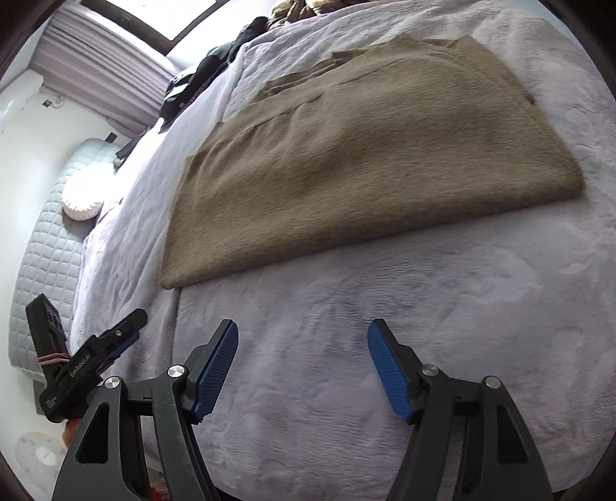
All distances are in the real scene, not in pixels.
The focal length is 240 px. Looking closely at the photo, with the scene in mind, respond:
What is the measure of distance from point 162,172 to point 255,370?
0.49 meters

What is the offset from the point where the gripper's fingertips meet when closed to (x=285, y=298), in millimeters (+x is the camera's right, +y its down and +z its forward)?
(-13, -12, 31)

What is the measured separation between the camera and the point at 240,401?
14.4 centimetres

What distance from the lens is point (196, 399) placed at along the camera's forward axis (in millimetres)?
66

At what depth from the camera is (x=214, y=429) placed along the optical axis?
0.14 meters

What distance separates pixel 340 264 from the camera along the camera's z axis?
143 mm

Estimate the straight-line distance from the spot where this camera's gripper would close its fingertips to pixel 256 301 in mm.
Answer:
58

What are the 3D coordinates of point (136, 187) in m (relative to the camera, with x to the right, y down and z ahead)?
(-0.444, -0.201, 0.500)

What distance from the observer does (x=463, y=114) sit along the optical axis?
0.12 m

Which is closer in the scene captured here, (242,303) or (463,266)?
(463,266)

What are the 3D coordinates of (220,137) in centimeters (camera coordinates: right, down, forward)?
(-12.1, -18.5, 30.1)

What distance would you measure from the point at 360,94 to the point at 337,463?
0.28 m

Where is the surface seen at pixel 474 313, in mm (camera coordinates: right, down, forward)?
(81, 24, 89)

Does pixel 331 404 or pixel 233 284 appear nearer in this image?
pixel 331 404

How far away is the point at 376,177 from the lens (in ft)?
0.47

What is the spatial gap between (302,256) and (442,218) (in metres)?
0.09

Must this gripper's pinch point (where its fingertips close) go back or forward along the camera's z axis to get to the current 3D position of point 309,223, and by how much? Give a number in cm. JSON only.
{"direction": "forward", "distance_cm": 3.0}

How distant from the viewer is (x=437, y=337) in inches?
3.77

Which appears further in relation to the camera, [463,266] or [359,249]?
[359,249]

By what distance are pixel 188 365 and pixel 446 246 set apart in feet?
0.44

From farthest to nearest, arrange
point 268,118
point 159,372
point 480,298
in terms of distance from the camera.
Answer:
point 268,118
point 159,372
point 480,298

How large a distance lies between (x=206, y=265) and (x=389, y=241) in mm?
171

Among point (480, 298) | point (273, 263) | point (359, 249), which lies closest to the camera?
point (480, 298)

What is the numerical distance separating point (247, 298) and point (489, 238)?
17.0 centimetres

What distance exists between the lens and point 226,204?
238 mm

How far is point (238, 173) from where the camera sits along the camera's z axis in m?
0.24

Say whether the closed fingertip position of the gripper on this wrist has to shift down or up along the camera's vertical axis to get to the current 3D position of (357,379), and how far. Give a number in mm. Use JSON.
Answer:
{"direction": "down", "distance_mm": 23}
